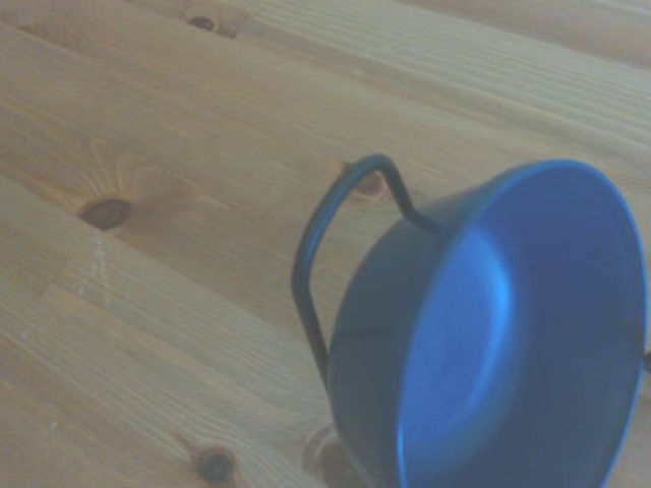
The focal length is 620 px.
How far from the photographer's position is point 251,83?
0.361 m

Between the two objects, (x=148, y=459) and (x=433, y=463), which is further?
(x=148, y=459)

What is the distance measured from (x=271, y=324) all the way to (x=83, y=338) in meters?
0.095

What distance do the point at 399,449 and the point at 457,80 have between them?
0.232 m

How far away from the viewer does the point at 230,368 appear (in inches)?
11.27

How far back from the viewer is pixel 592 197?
0.208 metres

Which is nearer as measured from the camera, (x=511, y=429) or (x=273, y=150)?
(x=511, y=429)

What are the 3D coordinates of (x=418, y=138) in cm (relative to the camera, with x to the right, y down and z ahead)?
(4.8, -5.6, 32.0)

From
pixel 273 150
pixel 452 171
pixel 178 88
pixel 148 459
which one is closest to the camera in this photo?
pixel 148 459

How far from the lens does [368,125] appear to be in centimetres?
33.0

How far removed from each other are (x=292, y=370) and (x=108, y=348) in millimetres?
94

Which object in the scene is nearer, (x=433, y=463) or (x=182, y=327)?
(x=433, y=463)

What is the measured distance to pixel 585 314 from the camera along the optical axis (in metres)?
0.244

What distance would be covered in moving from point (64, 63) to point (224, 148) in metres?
0.142

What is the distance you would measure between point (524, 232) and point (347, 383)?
10.2 centimetres

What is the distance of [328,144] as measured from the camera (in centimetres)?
33.0

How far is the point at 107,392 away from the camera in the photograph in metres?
0.294

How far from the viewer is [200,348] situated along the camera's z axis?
0.294m

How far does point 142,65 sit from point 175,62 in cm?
2.2

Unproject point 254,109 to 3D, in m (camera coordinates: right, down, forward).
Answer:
(-0.039, -0.078, 0.352)

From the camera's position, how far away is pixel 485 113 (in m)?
0.318

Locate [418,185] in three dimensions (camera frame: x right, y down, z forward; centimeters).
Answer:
(4.7, -3.1, 30.8)

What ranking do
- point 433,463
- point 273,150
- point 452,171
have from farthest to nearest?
point 273,150, point 452,171, point 433,463
